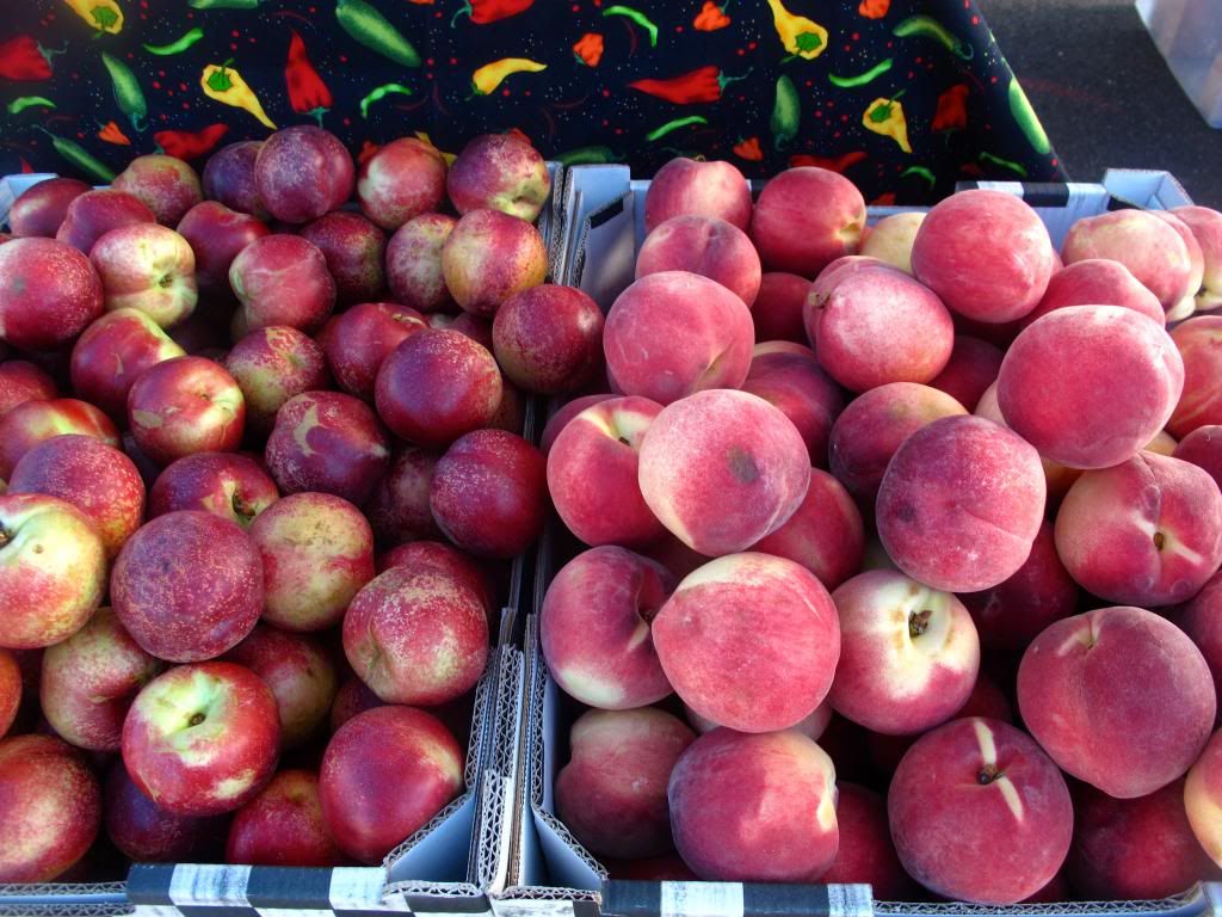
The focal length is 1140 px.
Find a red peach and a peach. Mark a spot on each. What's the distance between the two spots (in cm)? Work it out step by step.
Red peach: pixel (1118, 702), depth ≈ 42.2 cm
Peach: pixel (1090, 385), depth ≈ 44.5 cm
Offset in the image plane ≈ 11.9 cm
Depth offset = 44.5 − 42.2 = 2.3 cm
Distance = √(offset in the image plane² + depth offset²) = √(11.9² + 2.3²) = 12.1 cm
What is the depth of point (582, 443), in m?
0.488
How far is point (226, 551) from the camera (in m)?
0.475
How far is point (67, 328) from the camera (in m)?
0.605
